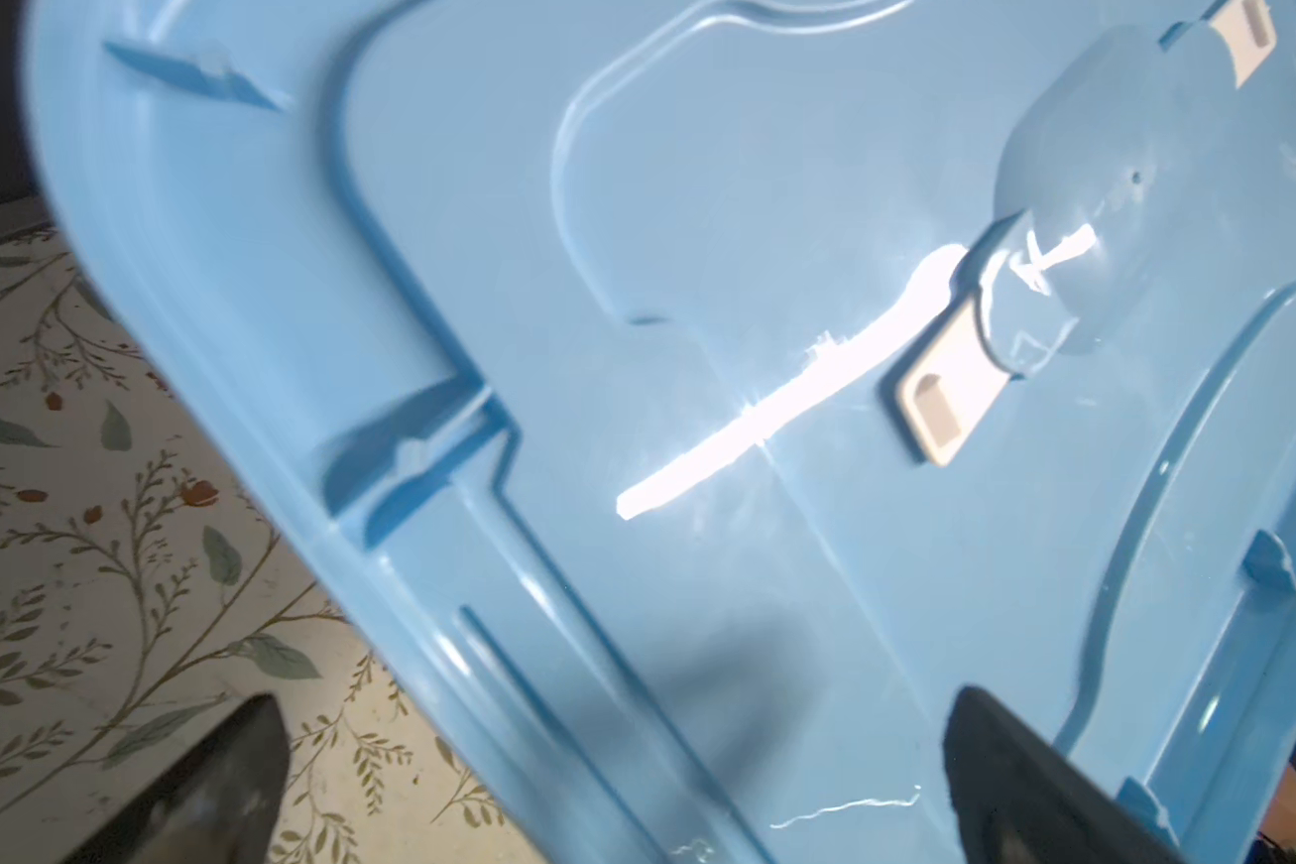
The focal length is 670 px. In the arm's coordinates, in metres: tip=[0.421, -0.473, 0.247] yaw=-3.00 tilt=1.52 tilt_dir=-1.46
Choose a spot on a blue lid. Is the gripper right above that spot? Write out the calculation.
Blue lid: pixel (655, 138)
Spot straight below the gripper: (609, 733)
Gap right in the image: about -0.027 m (measured parallel to the ground, though from here the point appears right of the landing spot)
Gap up in the image: about 0.041 m
Image right, in the arm's axes = (cos(yaw), sin(yaw)) = (cos(-3.00), sin(-3.00)) = (-0.990, -0.141)
Image up, in the arm's axes = (-sin(yaw), cos(yaw)) = (0.141, -0.990)
Move = gap right * image right + gap up * image up = -0.027 * (-0.990, -0.141) + 0.041 * (0.141, -0.990) = (0.033, -0.037) m
New position = tip + move = (0.421, -0.473) + (0.033, -0.037) = (0.454, -0.510) m
Length of the move = sqrt(0.033^2 + (-0.037)^2) = 0.050 m
Lined up (within 0.02 m)? 0.050 >= 0.02, so no
